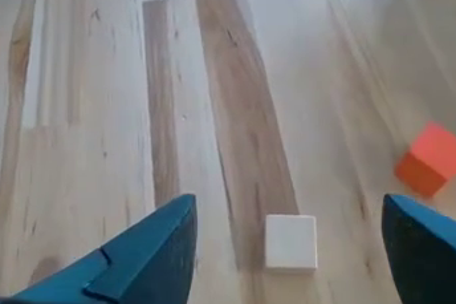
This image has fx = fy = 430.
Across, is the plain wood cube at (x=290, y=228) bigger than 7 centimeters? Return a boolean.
False

